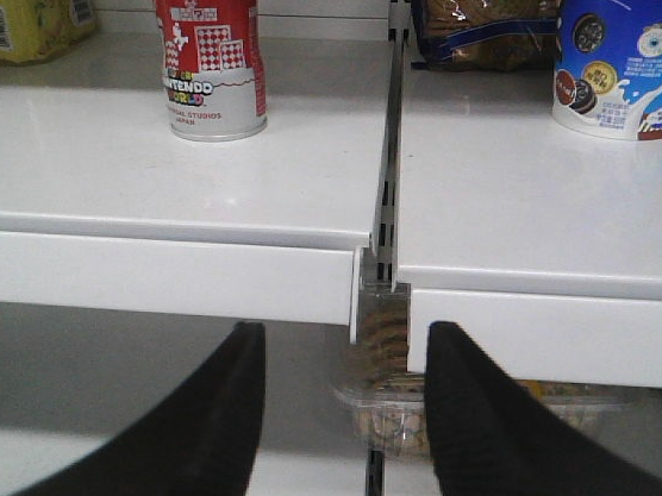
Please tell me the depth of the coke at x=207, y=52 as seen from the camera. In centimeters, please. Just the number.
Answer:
28.2
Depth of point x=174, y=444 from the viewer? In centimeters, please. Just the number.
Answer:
7.5
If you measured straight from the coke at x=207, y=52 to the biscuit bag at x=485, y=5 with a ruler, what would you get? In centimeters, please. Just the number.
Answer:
20.5
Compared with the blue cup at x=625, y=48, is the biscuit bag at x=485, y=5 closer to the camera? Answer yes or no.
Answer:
No
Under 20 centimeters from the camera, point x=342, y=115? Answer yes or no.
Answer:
No
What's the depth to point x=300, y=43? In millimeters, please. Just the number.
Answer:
502
